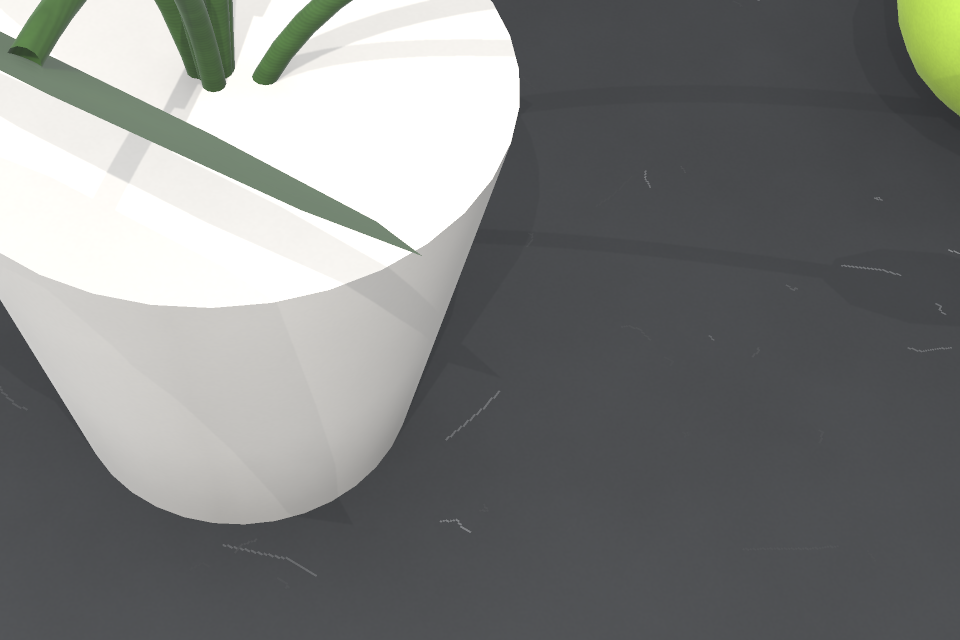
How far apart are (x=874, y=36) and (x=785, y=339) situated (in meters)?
0.11

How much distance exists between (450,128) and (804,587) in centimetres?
12.3

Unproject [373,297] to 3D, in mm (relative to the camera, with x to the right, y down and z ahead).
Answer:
(-16, -3, 227)

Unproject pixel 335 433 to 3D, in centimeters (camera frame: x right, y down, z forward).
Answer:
(-2.6, 2.1, 26.7)

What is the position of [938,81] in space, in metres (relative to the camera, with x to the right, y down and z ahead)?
(0.111, -0.058, 0.357)

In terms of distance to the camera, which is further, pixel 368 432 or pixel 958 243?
pixel 958 243

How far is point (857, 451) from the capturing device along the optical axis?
31.6cm

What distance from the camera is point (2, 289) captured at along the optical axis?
0.23m

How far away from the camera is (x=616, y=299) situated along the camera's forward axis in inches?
13.23

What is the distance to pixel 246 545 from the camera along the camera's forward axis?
291mm

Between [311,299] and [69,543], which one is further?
[69,543]

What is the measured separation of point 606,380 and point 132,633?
11.3 centimetres

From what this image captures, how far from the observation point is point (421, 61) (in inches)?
9.78

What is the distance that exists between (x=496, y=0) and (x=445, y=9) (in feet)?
0.47

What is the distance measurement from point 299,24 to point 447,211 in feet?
0.12

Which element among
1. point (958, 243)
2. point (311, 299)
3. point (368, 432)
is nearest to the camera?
point (311, 299)

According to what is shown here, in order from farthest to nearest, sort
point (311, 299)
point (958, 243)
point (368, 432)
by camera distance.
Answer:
point (958, 243) > point (368, 432) > point (311, 299)

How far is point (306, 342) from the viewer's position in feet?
0.75

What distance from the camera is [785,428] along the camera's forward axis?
31.8cm

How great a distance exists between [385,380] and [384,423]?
0.078 feet

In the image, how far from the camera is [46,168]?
0.23 m

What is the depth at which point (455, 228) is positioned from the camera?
9.06 inches
